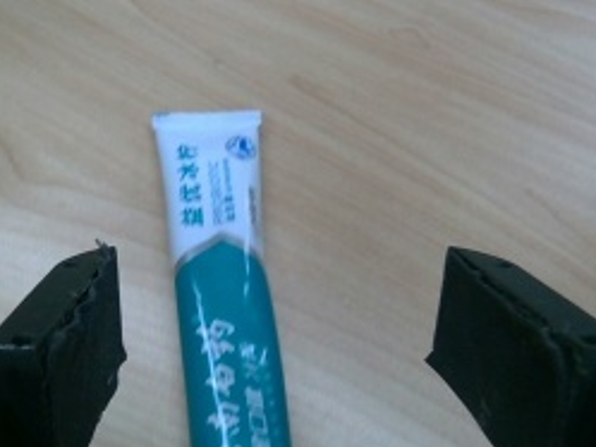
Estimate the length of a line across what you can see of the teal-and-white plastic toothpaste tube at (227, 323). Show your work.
Real span ≈ 3.1 cm
Opposite edges: (180, 328), (273, 319)
Span in pixels = √((273 − 180)² + (328 − 319)²) = 93 px
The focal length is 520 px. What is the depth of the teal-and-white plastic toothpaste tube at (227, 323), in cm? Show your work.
Distance = focal length × real span ÷ span in pixels = 520 × 3.1 ÷ 93 = 17.3 cm
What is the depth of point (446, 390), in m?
0.192
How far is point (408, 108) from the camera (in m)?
0.243
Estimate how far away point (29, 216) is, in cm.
20.5
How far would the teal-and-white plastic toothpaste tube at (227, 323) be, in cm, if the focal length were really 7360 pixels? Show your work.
Distance = focal length × real span ÷ span in pixels = 7360 × 3.1 ÷ 93 = 245.3 cm
